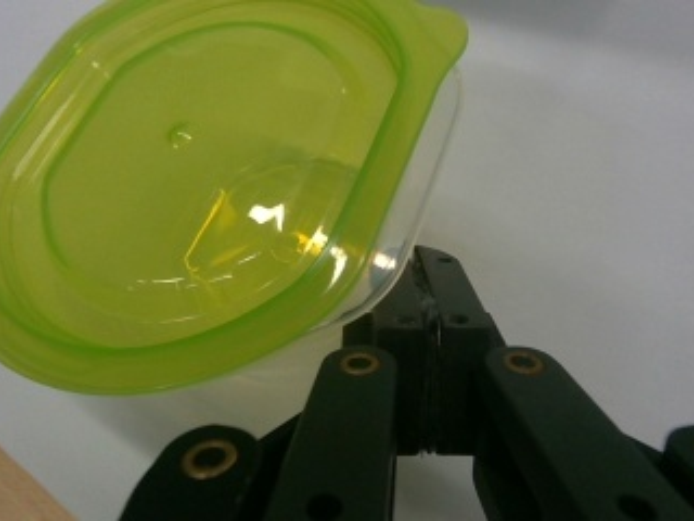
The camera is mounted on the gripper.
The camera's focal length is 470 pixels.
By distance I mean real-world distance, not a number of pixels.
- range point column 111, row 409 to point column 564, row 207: 15.3 cm
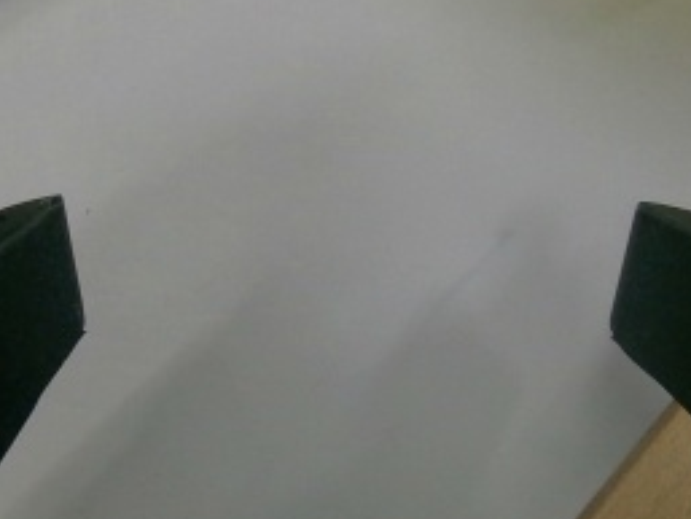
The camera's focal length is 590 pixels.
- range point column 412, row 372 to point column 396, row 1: 10.7 cm
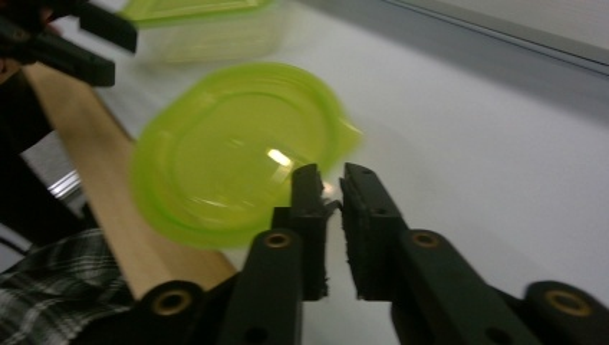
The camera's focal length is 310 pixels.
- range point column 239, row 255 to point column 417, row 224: 10.6 cm
